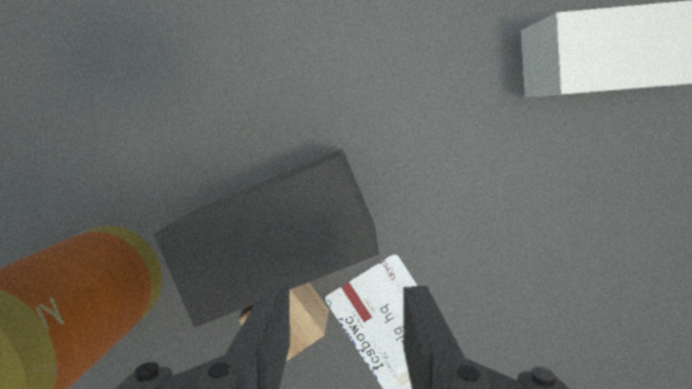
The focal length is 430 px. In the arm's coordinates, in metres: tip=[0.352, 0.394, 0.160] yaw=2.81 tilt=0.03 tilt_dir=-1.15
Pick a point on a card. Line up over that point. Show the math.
Card: at (377, 323)
Where the gripper would land: (351, 243)
Error right in the picture ≈ 0.016 m
Error up in the picture ≈ -0.068 m
Picture right, in the arm's axes = (cos(yaw), sin(yaw)) = (cos(2.81), sin(2.81)) = (-0.946, 0.326)
Picture up, in the arm's axes = (-sin(yaw), cos(yaw)) = (-0.326, -0.946)
Move = error right × picture right + error up × picture up = 0.016 × (-0.946, 0.326) + (-0.068) × (-0.326, -0.946) = (0.007, 0.070) m
Goal = tip + move = (0.352, 0.394) + (0.007, 0.070) = (0.359, 0.464) m
Length of the move = √(0.007² + 0.070²) = 0.070 m
Lined up to begin with (within 0.02 m)? 0.070 ≥ 0.02, so no
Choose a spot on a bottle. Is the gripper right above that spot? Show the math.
Bottle: at (27, 336)
Where the gripper would land: (351, 243)
Error right in the picture ≈ -0.127 m
Error up in the picture ≈ -0.024 m
Picture right, in the arm's axes = (cos(yaw), sin(yaw)) = (cos(2.81), sin(2.81)) = (-0.946, 0.326)
Picture up, in the arm's axes = (-sin(yaw), cos(yaw)) = (-0.326, -0.946)
Move = error right × picture right + error up × picture up = -0.127 × (-0.946, 0.326) + (-0.024) × (-0.326, -0.946) = (0.128, -0.019) m
Goal = tip + move = (0.352, 0.394) + (0.128, -0.019) = (0.480, 0.375) m
Length of the move = √(0.128² + (-0.019)²) = 0.129 m
Lined up (within 0.02 m)? 0.129 ≥ 0.02, so no
